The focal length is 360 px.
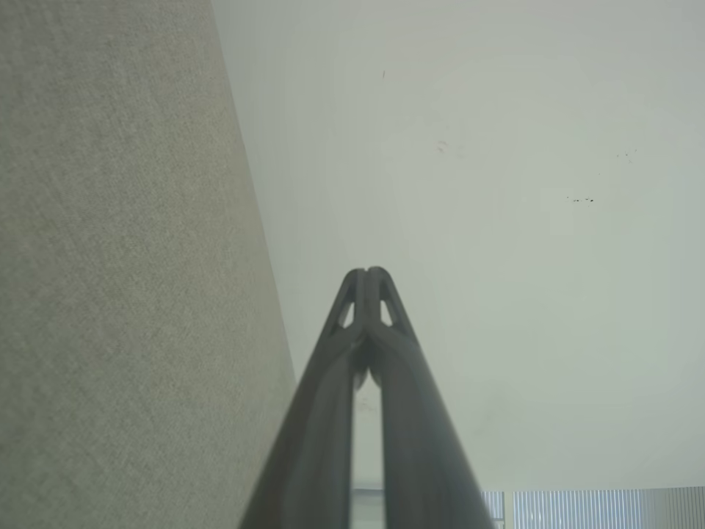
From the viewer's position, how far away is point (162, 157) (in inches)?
8.91

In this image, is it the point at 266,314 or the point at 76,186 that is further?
the point at 266,314

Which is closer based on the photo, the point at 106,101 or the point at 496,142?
the point at 106,101

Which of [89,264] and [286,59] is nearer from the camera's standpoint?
[89,264]

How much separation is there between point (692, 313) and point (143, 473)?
98.5 centimetres

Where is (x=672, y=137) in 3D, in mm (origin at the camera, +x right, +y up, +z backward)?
(503, 200, -506)

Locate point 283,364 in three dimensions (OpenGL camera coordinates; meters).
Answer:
(-0.088, -0.128, -0.472)

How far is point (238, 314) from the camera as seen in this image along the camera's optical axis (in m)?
0.34

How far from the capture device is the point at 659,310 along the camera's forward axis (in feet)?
2.30

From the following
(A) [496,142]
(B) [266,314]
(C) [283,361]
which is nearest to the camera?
(B) [266,314]

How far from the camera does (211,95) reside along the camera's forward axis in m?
0.29

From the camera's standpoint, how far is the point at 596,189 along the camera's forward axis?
568 mm

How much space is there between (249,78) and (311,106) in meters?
0.09

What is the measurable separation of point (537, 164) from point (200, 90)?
504 millimetres

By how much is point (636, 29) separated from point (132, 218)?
0.63m

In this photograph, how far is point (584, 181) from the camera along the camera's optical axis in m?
0.56

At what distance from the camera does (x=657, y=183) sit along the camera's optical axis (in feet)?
1.81

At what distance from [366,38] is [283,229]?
33.5 cm

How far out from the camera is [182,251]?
248mm

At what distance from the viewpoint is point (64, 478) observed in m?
0.16

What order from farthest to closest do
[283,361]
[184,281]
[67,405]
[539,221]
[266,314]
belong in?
[539,221], [283,361], [266,314], [184,281], [67,405]

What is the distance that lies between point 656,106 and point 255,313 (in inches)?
25.02

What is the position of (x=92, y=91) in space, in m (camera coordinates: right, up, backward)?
(-0.123, 0.082, -0.173)
